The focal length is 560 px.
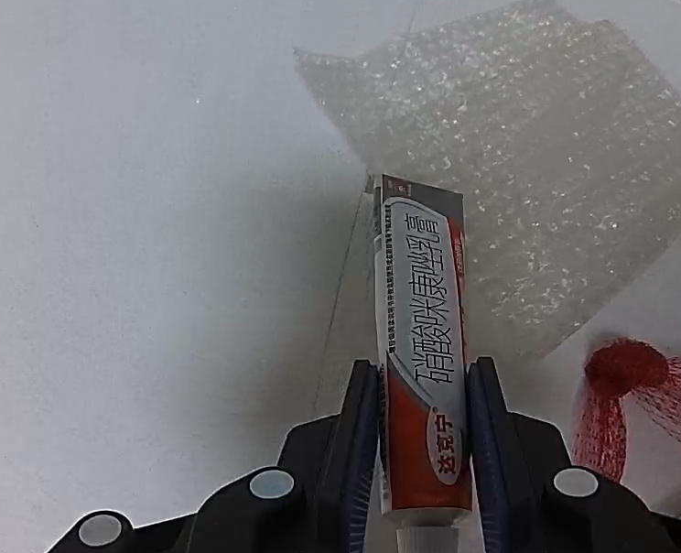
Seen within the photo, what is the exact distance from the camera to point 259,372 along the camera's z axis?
246 millimetres

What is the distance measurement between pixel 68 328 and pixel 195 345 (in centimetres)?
6.5

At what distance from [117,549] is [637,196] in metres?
0.31

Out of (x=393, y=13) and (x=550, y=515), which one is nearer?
(x=550, y=515)

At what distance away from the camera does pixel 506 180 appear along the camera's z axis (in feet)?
0.95

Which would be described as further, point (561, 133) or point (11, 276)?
point (561, 133)

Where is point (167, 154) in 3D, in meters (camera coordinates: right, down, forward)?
(-0.093, -0.063, 0.285)

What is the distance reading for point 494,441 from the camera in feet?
0.31

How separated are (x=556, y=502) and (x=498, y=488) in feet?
0.04

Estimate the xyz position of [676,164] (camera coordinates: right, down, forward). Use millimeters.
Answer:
(209, -69, 302)

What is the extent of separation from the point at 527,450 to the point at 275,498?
0.04 meters

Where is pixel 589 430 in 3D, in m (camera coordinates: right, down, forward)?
(0.108, 0.070, 0.226)

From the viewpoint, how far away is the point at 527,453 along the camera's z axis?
90mm

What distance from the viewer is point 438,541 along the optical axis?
10.8cm

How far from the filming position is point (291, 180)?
0.28 meters

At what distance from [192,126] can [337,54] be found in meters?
0.10

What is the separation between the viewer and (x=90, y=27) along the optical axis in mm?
318

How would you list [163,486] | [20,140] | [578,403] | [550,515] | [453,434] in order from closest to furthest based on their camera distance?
[550,515] < [453,434] < [163,486] < [578,403] < [20,140]

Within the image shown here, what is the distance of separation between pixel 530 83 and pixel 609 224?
0.334 ft

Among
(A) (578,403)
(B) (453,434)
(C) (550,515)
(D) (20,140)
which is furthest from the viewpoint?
(D) (20,140)

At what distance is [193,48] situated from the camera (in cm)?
31.3

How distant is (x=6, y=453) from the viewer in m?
0.22
